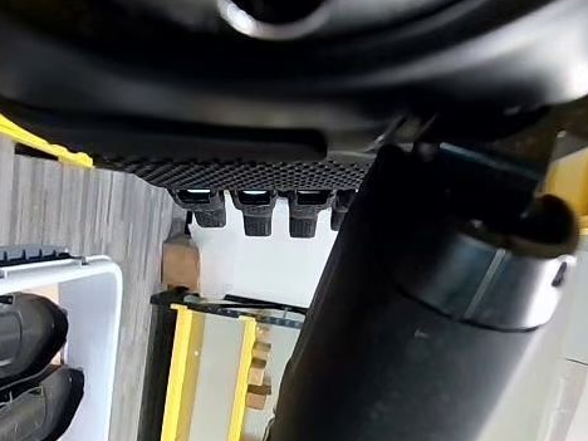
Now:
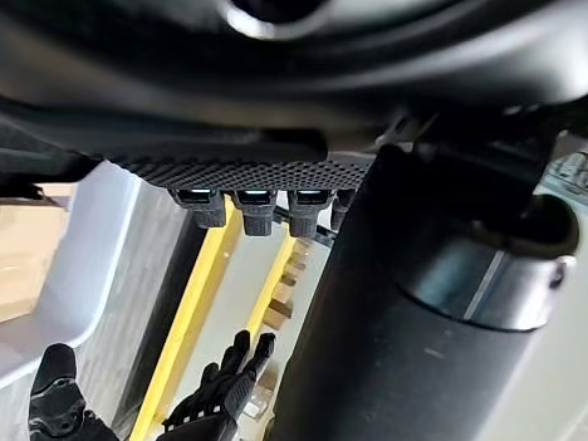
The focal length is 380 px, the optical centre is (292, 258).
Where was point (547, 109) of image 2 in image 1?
on the gripper
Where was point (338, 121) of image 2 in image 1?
on the gripper
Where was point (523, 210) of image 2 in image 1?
on the gripper
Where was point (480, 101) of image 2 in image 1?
on the gripper
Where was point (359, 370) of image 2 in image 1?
on the gripper
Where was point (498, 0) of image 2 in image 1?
on the gripper
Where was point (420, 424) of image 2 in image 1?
on the gripper
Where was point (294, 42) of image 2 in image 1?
on the gripper
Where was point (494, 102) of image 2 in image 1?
on the gripper
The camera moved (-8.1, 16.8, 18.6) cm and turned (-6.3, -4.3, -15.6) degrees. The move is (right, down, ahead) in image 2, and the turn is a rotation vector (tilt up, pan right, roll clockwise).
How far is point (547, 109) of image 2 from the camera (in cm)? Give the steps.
Match in image 1: it moves with the camera, so can't triangulate
Depth by eye ≈ 5.0 cm
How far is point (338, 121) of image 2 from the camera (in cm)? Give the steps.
Match in image 1: it moves with the camera, so can't triangulate
Depth by eye ≈ 5.4 cm
